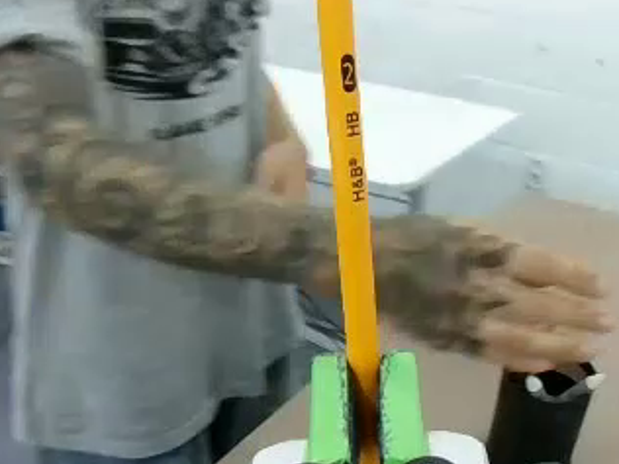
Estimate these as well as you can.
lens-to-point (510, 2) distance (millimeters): 1946
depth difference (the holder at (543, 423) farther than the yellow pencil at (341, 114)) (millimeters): 399
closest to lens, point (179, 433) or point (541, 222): point (179, 433)
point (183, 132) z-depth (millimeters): 614
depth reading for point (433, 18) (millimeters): 2108
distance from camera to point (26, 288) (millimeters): 643
